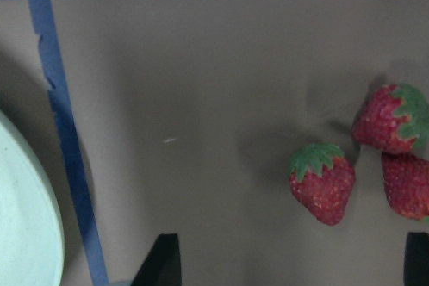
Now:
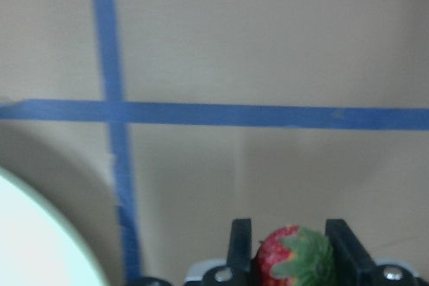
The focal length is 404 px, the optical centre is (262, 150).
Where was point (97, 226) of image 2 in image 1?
[37, 113]
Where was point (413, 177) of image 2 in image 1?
[346, 42]
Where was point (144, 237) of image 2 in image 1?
[86, 121]
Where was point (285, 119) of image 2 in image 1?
out of view
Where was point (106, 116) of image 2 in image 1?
out of view
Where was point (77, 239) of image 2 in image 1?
[14, 120]
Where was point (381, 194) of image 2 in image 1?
[316, 61]
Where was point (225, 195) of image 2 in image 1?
[162, 71]
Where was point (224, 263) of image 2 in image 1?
on the gripper
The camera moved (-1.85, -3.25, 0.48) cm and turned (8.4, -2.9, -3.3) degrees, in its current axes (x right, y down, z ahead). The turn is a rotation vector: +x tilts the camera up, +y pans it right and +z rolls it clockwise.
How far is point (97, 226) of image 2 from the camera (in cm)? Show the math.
In image 1: (37, 113)
Lens distortion: small
With the camera's turn undone = (37, 113) rotated by (-8.4, 2.9, 3.3) degrees = (65, 161)
Shift in y = 161 − 226 = -65 px
Pixels from centre = 161 − 150 = 11 px
Depth = (focal length × move down − pixels from centre × move ahead) / shift = (404 × (-3.25) − 11 × 0.48) / (-65) = (-1313 − 5.28) / (-65) = -1318.28 / (-65) = 20.3 cm
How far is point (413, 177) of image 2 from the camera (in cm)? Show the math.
In image 1: (346, 42)
Lens distortion: small
With the camera's turn undone = (346, 42) rotated by (-8.4, 2.9, 3.3) degrees = (369, 108)
Shift in y = 108 − 177 = -69 px
Pixels from centre = 108 − 150 = -42 px
Depth = (focal length × move down − pixels from centre × move ahead) / shift = (404 × (-3.25) − (-42) × 0.48) / (-69) = (-1313 − (-20.16)) / (-69) = -1292.84 / (-69) = 18.7 cm
